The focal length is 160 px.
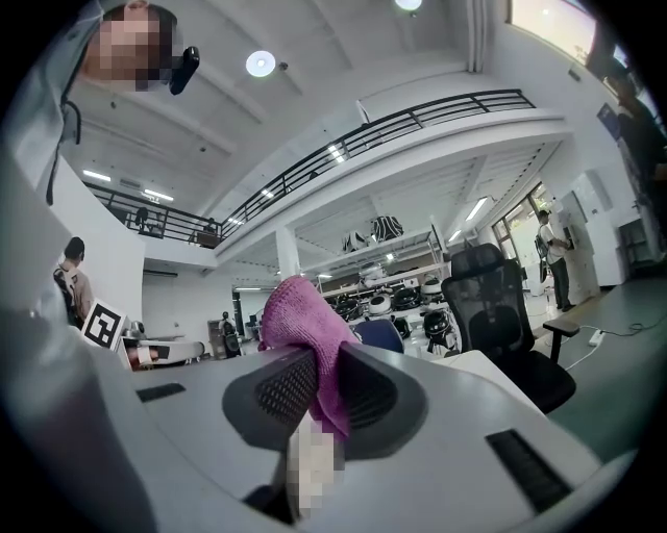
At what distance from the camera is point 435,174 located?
6.812 feet

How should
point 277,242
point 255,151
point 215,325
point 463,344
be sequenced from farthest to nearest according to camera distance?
point 215,325 > point 255,151 > point 277,242 > point 463,344

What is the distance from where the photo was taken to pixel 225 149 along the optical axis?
321.1 centimetres

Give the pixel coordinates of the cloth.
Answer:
(301, 312)

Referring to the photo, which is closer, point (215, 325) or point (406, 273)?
point (406, 273)

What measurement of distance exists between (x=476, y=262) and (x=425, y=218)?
3368 mm

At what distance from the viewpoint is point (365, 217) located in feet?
10.41

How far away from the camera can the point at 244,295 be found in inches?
200.94

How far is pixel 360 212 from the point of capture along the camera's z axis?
298.6 centimetres

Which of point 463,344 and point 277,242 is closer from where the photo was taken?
point 463,344

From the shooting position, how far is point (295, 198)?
2.27 m

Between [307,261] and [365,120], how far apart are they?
14.137ft

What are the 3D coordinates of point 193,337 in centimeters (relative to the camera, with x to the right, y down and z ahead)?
(-370.6, 197.4, 316.6)

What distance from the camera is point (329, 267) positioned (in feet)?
7.98

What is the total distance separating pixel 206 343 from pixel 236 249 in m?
2.93

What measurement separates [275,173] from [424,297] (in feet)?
20.05

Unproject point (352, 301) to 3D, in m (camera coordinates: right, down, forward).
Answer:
(0.281, 0.505, 2.086)

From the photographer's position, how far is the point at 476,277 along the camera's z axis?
2.450 feet
